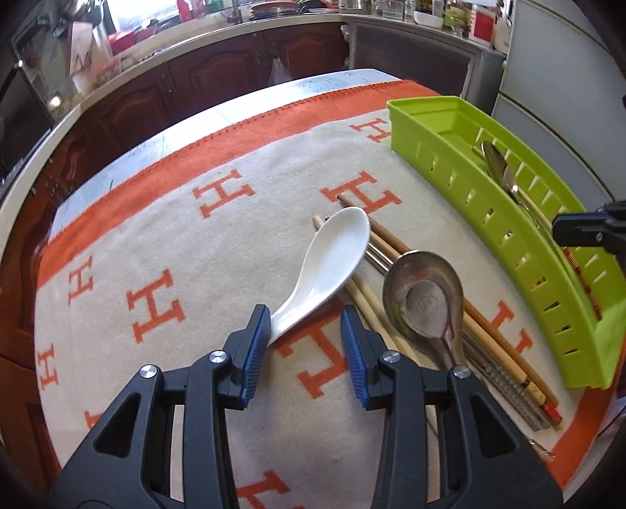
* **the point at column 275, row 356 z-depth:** 12.0 cm
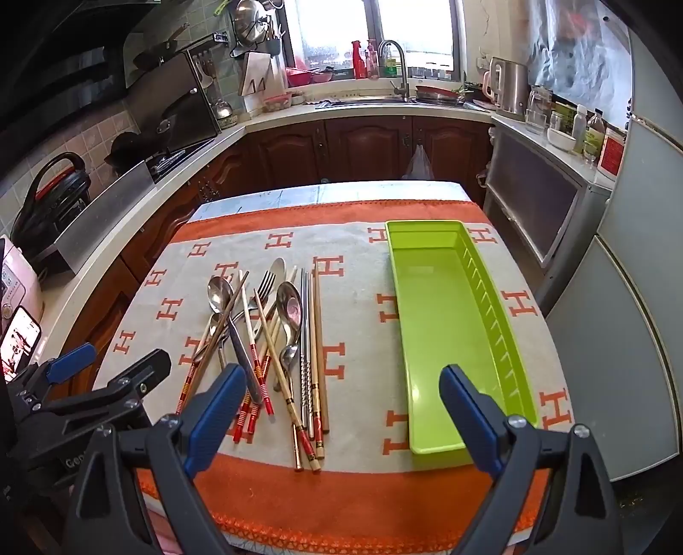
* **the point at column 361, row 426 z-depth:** 22.6 cm
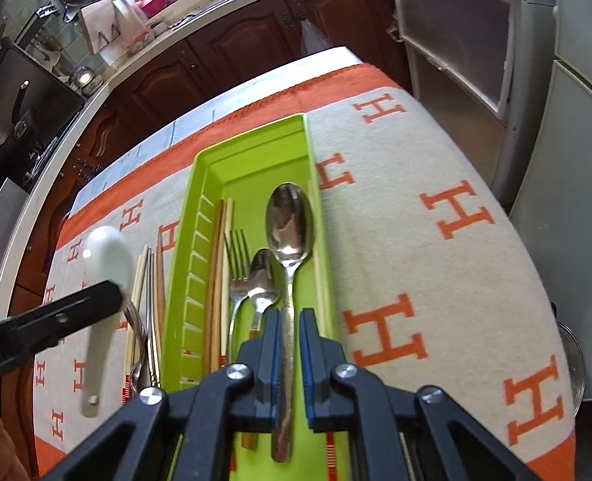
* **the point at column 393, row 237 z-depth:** 19.7 cm
